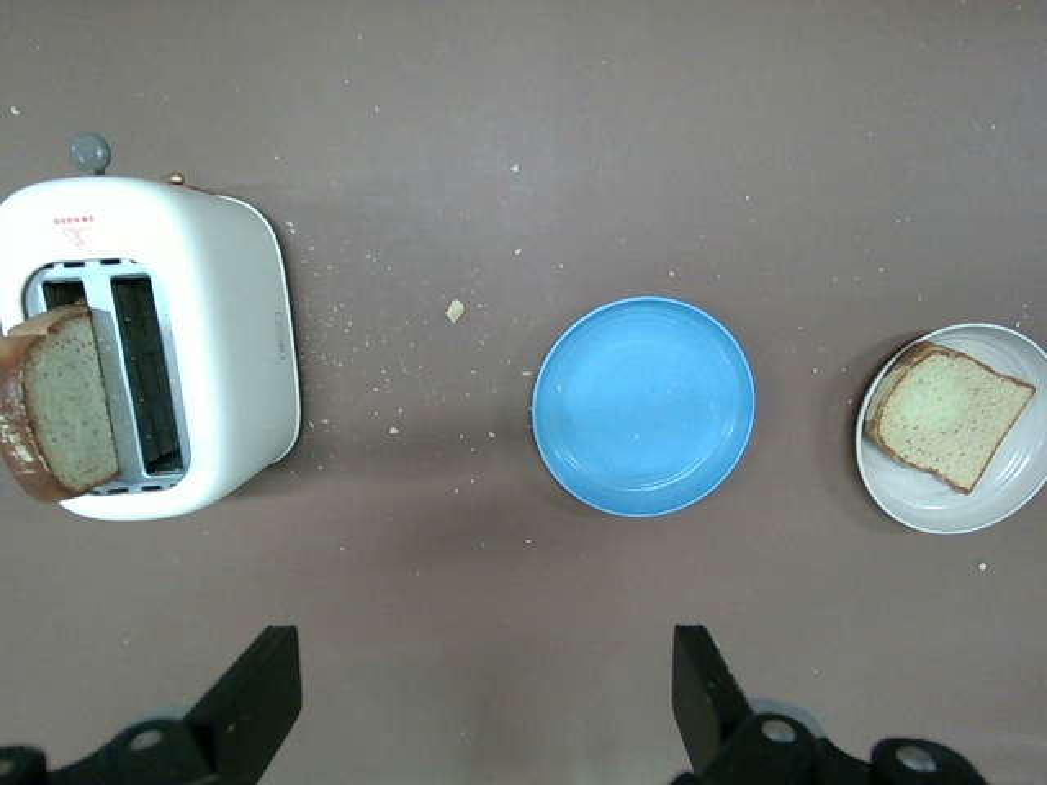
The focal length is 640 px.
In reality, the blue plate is 0.200 meters wide.
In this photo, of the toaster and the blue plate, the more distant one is the blue plate.
